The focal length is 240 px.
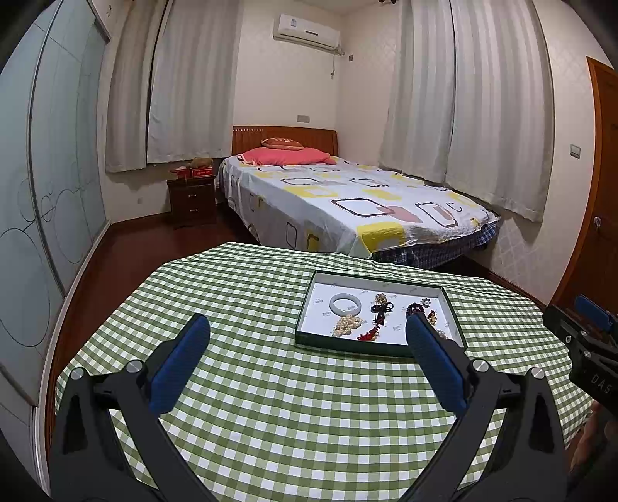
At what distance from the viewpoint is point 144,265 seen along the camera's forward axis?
145.4 centimetres

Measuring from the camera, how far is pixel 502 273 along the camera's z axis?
141.2 centimetres

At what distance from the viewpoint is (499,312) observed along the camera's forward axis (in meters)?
0.481

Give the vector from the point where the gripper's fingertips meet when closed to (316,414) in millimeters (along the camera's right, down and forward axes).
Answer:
(11, 202, 151)

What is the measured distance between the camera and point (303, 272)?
62.3 cm

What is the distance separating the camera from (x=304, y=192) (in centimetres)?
110.6

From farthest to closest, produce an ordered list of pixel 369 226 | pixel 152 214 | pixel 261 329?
pixel 152 214, pixel 369 226, pixel 261 329

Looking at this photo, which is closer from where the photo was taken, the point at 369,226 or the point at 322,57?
the point at 369,226

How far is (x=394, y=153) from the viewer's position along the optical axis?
2.076 meters

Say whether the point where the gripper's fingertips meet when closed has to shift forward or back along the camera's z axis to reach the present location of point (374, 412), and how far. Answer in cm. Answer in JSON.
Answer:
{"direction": "forward", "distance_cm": 15.2}

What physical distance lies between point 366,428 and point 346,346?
153 mm

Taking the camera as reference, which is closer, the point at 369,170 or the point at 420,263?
the point at 420,263

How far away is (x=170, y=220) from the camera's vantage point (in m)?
2.210

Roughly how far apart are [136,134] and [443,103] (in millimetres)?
2756

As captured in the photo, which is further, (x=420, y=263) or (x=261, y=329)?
(x=420, y=263)

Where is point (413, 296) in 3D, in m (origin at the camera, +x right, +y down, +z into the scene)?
(0.259, 0.116, 0.543)

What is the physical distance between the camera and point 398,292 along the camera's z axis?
0.552 metres

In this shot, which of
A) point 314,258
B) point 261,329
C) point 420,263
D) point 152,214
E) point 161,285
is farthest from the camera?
point 152,214

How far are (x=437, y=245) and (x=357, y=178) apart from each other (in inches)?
34.19

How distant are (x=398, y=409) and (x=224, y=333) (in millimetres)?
332

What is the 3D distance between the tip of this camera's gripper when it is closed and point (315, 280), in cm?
45.0

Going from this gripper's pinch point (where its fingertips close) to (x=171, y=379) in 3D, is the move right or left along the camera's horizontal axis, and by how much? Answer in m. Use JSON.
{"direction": "left", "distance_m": 0.052}

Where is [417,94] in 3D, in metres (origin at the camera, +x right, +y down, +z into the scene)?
(0.958, -1.366, 1.614)

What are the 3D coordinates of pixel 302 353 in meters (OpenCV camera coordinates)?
(-0.011, 0.181, 0.386)

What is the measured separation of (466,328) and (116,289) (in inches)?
70.99

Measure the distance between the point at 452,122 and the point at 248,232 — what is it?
6.636 ft

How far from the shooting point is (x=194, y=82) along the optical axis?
1718 mm
